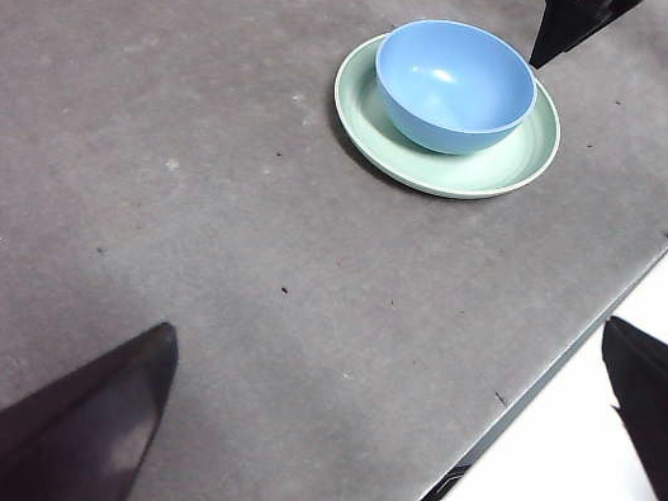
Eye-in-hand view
fingers to the blue bowl at (456, 88) forward along the approach axis (inches) = 16.9
jaw tip to the green plate at (491, 171) distance (inches) = 14.8
TCP lateral offset to the blue bowl at (456, 88) (inches) = right by 2.3
